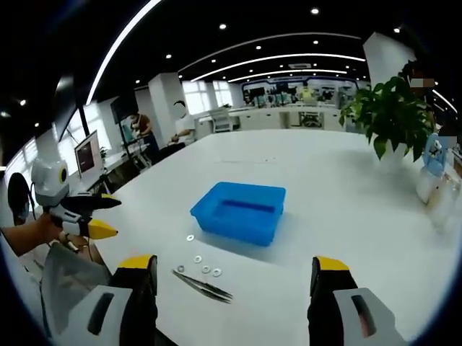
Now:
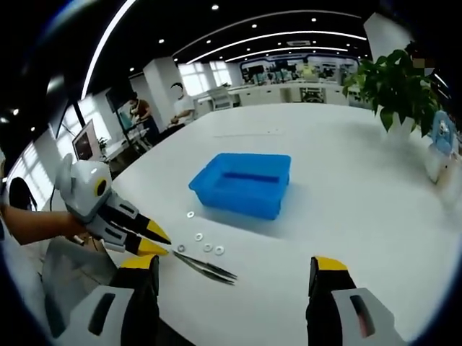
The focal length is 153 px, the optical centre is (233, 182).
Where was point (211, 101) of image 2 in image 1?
[211, 122]
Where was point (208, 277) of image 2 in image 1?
[206, 295]
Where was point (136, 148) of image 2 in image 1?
[135, 161]
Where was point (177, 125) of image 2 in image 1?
[178, 143]
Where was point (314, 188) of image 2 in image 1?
[306, 217]
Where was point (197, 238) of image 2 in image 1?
[196, 260]
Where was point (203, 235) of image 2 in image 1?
[201, 257]
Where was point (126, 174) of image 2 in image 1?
[125, 190]
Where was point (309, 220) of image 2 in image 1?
[300, 247]
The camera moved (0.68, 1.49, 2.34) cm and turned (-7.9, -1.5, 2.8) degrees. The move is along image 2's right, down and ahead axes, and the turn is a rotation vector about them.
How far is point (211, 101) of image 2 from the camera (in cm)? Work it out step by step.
Match in image 1: (211, 122)
Lens distortion: too large to triangulate
Depth by eye ≈ 281.0 cm
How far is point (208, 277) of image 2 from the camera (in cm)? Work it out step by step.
Match in image 1: (206, 295)
Lens distortion: too large to triangulate
Depth by eye ≈ 18.4 cm
